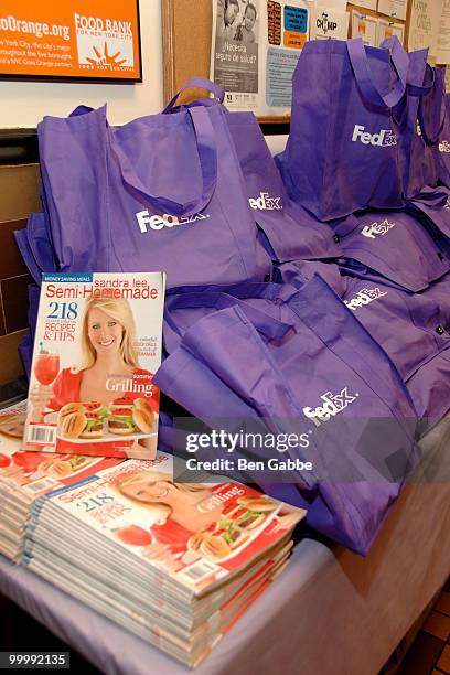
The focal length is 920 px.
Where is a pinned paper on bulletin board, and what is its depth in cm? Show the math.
Position in the image: (329, 22)
Opposite edges: (311, 18), (347, 28)
Size in the image = √((347 - 311)² + (28 - 18)²) = 37 px
Actual size ≈ 9.5 cm
Distance from the camera = focal length × actual size / size in the image = 920 × 9.5 / 37 = 236.2 cm
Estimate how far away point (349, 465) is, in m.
1.269
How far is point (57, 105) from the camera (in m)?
1.596
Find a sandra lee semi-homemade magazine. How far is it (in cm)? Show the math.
Position in the image: (172, 523)
Opposite edges: (38, 503), (285, 538)
Size in the image = √((285 - 38)² + (538 - 503)²) = 249 px
Actual size ≈ 32.4 cm
Distance from the camera = focal length × actual size / size in the image = 920 × 32.4 / 249 = 119.7 cm
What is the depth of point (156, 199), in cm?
142.1
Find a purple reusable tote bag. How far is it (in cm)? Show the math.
Position in the image: (149, 196)
Opposite edges: (41, 159), (268, 258)
Size in the image = √((268 - 41)² + (258 - 159)²) = 248 px
Actual size ≈ 38.9 cm
Distance from the camera = focal length × actual size / size in the image = 920 × 38.9 / 248 = 144.3 cm
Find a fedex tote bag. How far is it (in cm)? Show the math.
Position in the image: (344, 129)
Opposite edges: (338, 217), (351, 41)
Size in the image = √((351 - 338)² + (217 - 41)²) = 176 px
Actual size ≈ 34.3 cm
Distance from the camera = focal length × actual size / size in the image = 920 × 34.3 / 176 = 179.3 cm
